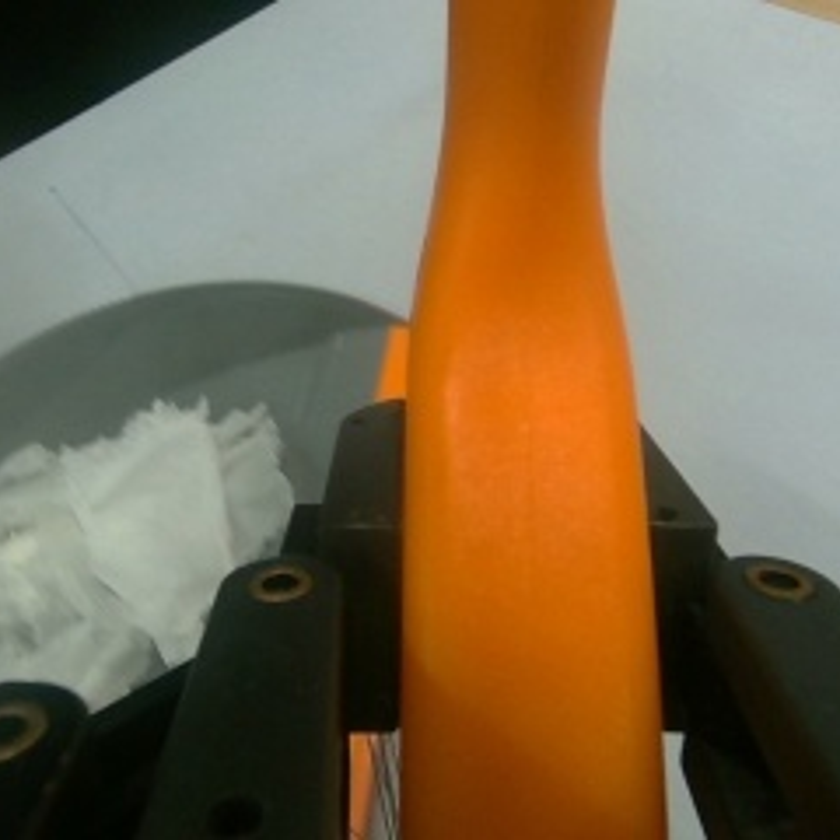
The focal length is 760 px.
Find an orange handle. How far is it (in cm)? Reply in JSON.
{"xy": [533, 761], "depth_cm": 6.6}
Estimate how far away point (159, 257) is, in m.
0.319
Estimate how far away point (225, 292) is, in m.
0.255
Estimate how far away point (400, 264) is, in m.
0.288
